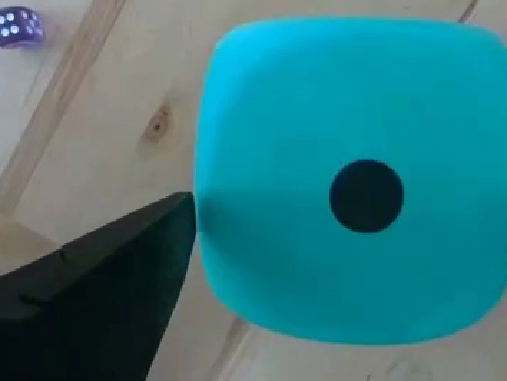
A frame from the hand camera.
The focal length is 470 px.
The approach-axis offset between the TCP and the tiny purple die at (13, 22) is 7.9 centimeters.
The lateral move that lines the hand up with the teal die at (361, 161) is 0.1 centimeters to the left.
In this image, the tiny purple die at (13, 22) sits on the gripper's left.
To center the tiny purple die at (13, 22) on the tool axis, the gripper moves 12.6 centimeters to the left and 3.4 centimeters up.
